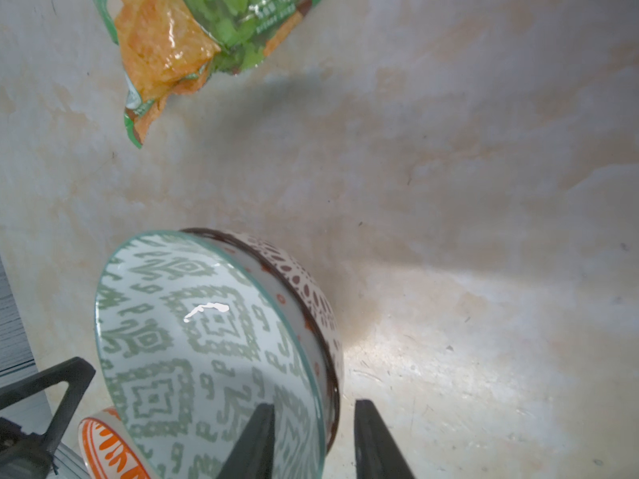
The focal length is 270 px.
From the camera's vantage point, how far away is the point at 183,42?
117 millimetres

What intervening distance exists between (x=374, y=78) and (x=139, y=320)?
14.9 cm

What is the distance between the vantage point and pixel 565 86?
3.83 inches

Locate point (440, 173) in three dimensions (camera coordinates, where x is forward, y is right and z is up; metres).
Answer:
(0.119, 0.052, 0.026)

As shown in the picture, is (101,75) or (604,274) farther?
(101,75)

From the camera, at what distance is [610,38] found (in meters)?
0.091

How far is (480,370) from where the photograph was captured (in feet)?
0.424

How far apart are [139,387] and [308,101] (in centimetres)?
15.4

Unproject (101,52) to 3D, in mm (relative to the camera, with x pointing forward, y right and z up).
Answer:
(196, -160, 128)

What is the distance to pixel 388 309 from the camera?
14.3 centimetres

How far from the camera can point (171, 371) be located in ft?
0.422

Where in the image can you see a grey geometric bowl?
(186, 332)

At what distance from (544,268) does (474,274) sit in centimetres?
2.4

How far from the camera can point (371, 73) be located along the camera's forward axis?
0.122 meters

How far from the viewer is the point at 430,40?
0.110m

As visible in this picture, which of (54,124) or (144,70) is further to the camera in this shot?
(54,124)

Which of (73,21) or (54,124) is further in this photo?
(54,124)

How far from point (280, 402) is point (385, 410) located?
72 mm
